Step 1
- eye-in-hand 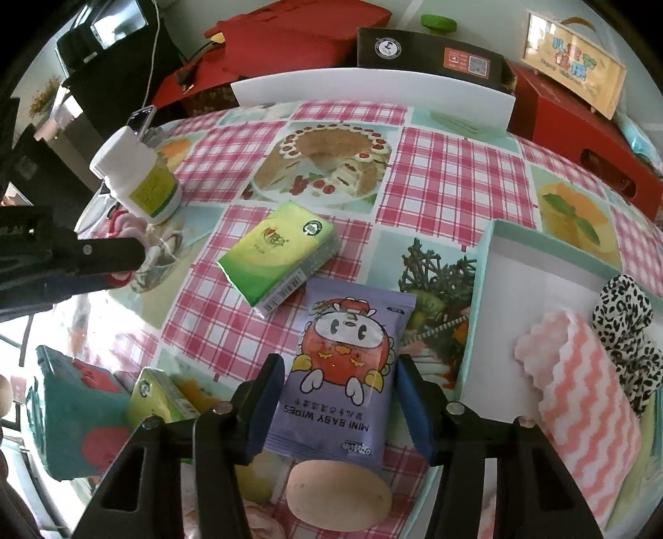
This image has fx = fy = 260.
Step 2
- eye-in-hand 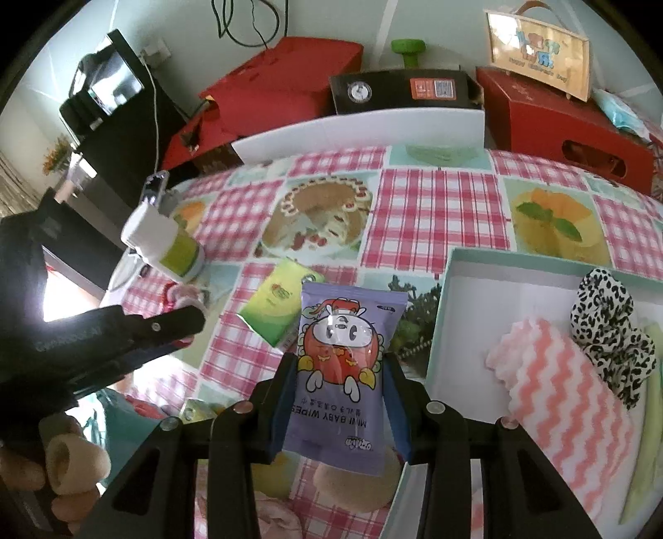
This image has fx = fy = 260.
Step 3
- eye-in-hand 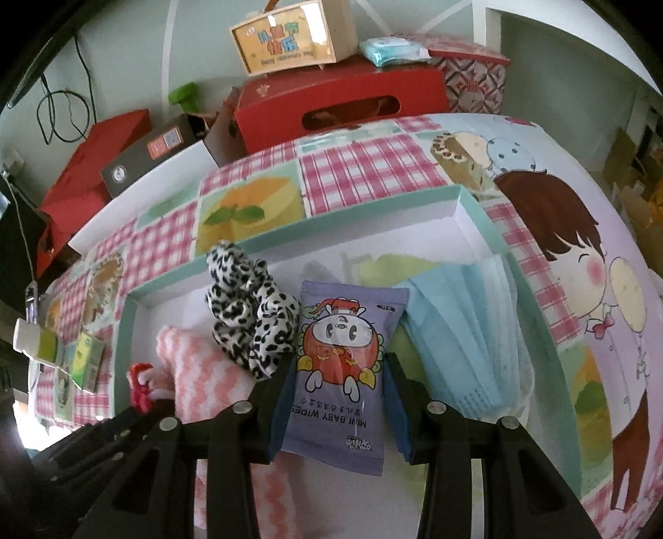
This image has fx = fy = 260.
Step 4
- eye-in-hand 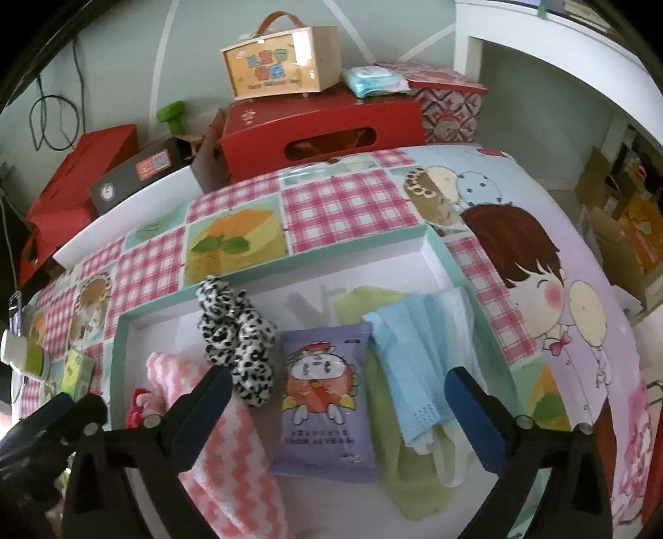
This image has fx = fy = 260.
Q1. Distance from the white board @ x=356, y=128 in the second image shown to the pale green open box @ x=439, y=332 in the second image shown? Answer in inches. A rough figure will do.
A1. 12

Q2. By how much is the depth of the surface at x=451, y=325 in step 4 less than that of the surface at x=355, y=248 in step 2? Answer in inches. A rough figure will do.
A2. 3

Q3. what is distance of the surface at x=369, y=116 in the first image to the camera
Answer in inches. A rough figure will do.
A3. 8

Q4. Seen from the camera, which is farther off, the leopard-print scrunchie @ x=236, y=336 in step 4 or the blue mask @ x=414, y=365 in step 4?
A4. leopard-print scrunchie

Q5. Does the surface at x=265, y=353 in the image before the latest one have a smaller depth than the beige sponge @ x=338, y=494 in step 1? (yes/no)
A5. no

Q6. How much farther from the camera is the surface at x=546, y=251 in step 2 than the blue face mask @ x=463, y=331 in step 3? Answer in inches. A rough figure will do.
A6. 2

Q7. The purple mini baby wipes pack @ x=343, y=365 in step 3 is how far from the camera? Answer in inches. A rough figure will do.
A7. 4

